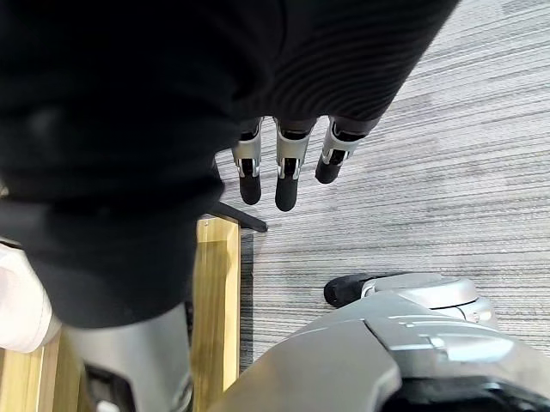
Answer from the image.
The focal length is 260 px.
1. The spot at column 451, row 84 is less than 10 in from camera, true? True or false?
false
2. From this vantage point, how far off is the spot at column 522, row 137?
459 mm
